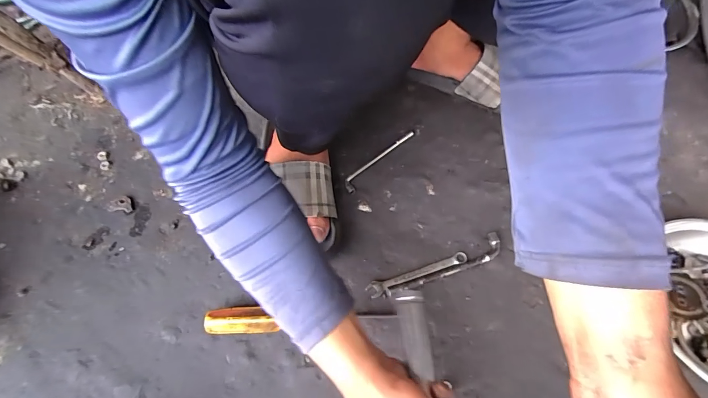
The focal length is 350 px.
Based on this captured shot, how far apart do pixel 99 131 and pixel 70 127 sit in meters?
0.051

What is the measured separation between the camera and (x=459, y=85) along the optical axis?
1.979 feet

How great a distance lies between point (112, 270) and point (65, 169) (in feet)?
0.691

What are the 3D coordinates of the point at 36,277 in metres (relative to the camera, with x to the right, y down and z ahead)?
(-0.412, 0.102, 0.456)

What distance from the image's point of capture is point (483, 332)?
1.402ft

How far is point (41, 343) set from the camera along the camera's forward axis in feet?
1.364

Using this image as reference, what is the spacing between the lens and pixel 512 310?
43.8 cm

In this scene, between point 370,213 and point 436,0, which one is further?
point 370,213

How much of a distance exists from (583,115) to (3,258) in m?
0.675

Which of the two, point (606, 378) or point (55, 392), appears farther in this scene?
point (55, 392)

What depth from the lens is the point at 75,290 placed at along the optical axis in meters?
0.451

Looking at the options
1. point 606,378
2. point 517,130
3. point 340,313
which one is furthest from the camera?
point 340,313

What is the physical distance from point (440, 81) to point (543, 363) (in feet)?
1.474

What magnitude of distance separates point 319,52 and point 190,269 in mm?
397

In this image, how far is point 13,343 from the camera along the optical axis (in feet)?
1.365

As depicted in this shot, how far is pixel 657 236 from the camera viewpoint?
0.651 ft

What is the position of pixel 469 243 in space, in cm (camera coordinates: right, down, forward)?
(15.9, 6.1, 48.2)

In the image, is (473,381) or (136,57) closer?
(136,57)

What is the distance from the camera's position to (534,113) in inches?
9.18

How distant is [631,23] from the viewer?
0.679 feet

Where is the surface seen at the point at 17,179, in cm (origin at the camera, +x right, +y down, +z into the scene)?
(-52.1, -3.0, 54.4)

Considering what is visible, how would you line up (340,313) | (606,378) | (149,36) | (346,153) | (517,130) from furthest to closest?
(346,153) > (340,313) > (517,130) > (149,36) > (606,378)

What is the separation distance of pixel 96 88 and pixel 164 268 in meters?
0.392
